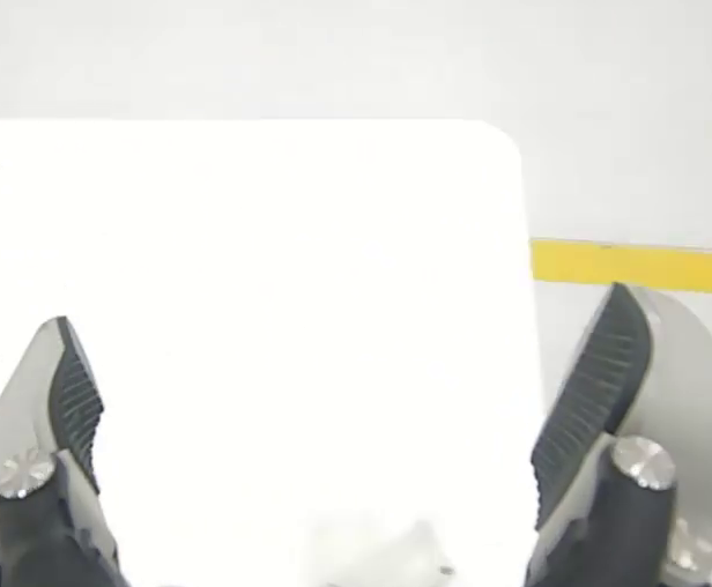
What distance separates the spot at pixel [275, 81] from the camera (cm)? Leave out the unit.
138.2
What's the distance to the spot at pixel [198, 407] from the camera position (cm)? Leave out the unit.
42.2
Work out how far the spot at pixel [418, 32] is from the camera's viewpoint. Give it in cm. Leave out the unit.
142.4
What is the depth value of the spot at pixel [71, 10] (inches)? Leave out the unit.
59.6
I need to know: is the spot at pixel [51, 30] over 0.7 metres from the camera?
yes
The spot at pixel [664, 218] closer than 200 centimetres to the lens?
yes
